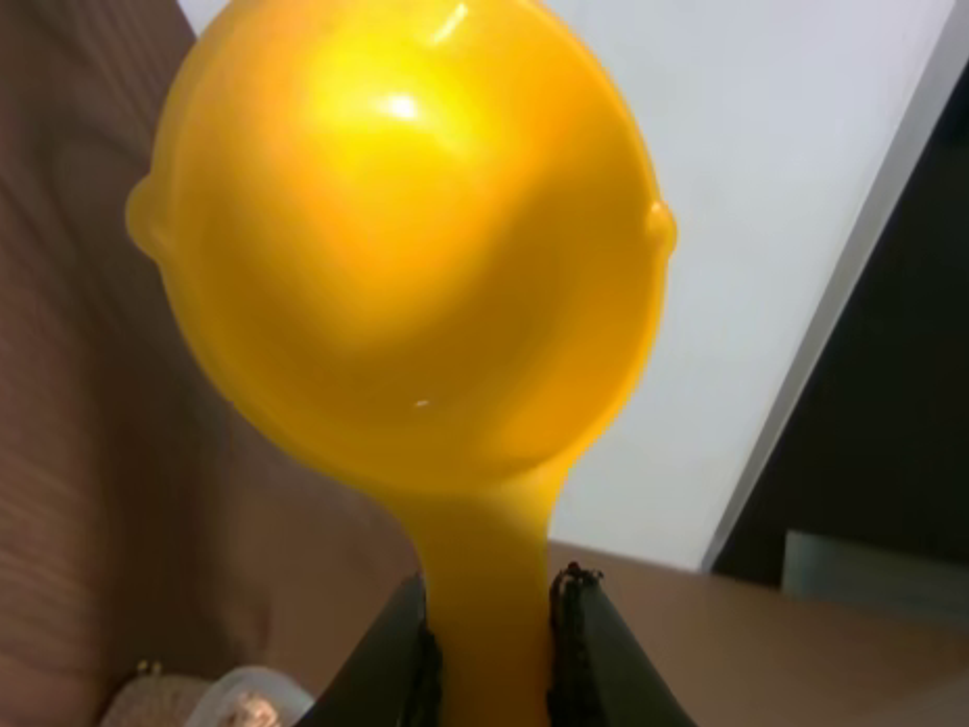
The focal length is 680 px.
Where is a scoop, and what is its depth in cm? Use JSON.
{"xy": [402, 253], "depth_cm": 10.0}
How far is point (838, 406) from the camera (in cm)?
71.7
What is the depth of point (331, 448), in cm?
8.4
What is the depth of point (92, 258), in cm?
32.6
